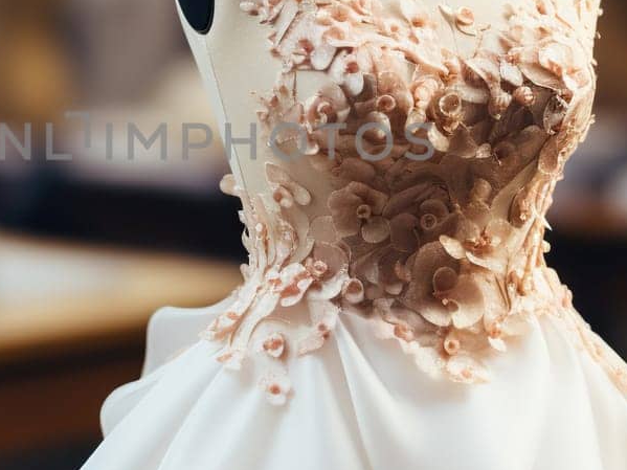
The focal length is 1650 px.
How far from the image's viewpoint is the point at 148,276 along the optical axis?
149 inches

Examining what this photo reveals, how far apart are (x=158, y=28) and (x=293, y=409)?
4.74 meters

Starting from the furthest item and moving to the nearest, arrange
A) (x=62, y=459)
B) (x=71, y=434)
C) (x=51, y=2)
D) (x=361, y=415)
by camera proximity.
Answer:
1. (x=51, y=2)
2. (x=62, y=459)
3. (x=71, y=434)
4. (x=361, y=415)

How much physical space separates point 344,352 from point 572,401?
22cm

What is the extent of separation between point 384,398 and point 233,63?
14.9 inches

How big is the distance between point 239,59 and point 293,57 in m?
0.08

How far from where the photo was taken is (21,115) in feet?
18.4

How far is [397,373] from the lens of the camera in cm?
158

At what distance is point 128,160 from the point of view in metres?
4.60

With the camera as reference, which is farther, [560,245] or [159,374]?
[560,245]

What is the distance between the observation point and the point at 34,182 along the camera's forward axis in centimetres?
458

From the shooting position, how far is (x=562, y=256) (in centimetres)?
457

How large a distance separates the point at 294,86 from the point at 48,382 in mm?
1896

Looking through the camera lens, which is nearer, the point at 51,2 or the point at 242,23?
the point at 242,23

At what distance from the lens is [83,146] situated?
3.44 m

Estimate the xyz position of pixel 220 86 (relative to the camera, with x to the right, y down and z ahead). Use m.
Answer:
(-0.10, -0.15, 1.69)

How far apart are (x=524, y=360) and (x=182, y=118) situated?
11.4ft

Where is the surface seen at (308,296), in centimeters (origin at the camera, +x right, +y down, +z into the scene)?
(-1, 6, 163)

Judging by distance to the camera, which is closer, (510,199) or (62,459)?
(510,199)

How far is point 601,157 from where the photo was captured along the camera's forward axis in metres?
4.99

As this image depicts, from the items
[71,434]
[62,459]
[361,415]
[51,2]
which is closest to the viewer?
[361,415]

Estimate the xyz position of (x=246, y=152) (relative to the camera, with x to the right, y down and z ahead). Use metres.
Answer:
(-0.07, -0.08, 1.68)

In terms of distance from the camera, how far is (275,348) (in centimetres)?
159
